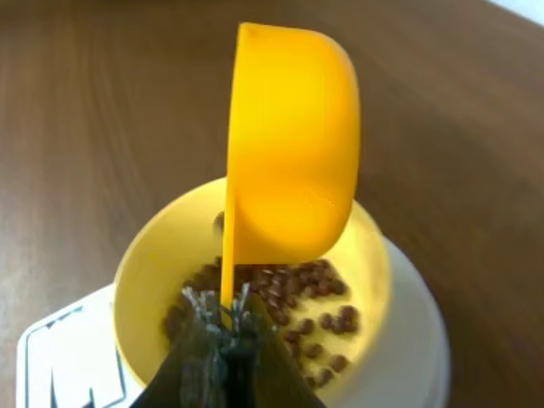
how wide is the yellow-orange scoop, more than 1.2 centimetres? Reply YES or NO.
YES.
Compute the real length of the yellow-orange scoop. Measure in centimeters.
Around 5.5 centimetres.
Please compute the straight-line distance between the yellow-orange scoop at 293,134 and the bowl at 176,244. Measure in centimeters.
Around 15.7 centimetres.
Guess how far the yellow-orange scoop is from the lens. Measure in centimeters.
Around 10.1 centimetres.
